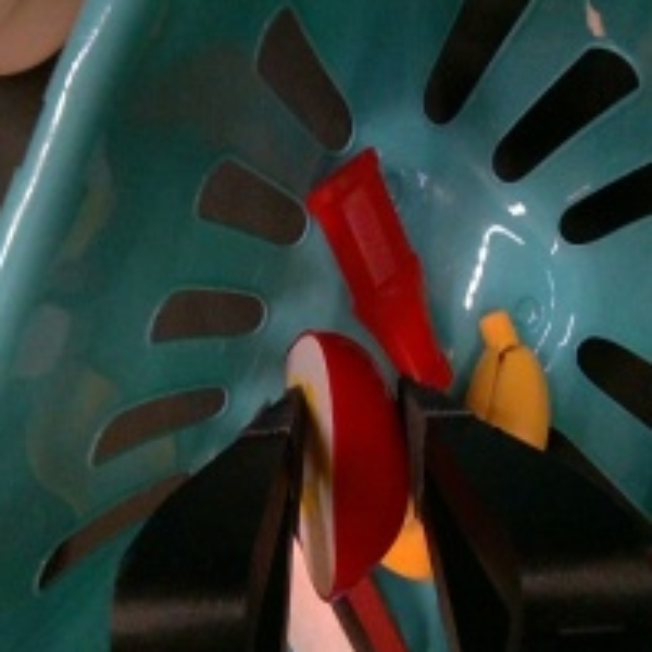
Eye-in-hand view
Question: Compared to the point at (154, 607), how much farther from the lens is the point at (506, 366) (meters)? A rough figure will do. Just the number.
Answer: 0.11

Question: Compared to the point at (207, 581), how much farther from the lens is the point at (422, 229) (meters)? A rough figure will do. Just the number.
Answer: 0.13

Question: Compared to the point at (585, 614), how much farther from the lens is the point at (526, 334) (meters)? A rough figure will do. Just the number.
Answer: 0.13

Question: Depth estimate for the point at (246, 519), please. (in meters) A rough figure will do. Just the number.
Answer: 0.08

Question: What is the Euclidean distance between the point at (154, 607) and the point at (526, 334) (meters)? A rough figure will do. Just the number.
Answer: 0.17

